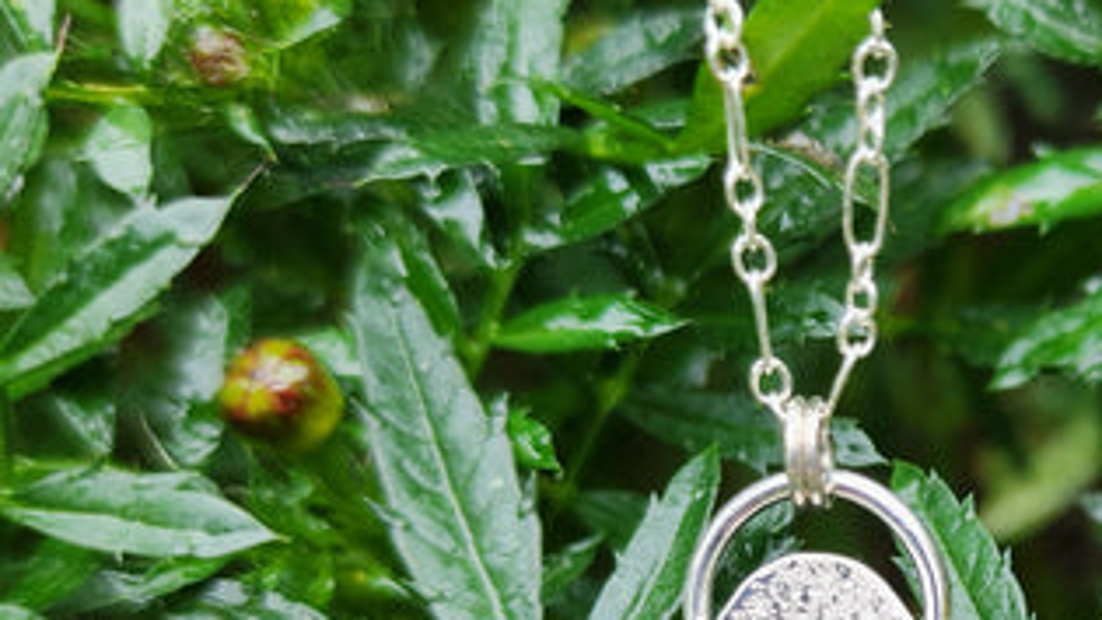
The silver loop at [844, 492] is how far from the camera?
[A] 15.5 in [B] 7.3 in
B

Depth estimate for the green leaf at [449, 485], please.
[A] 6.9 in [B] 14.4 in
A

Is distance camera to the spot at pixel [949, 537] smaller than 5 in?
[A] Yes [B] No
B

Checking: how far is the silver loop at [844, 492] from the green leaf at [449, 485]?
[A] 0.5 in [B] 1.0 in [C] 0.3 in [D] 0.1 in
B

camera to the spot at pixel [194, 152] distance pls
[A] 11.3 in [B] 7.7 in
B

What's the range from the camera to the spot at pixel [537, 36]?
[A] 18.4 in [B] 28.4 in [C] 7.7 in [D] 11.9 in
C

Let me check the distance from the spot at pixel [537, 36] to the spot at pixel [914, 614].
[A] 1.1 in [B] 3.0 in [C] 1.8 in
C

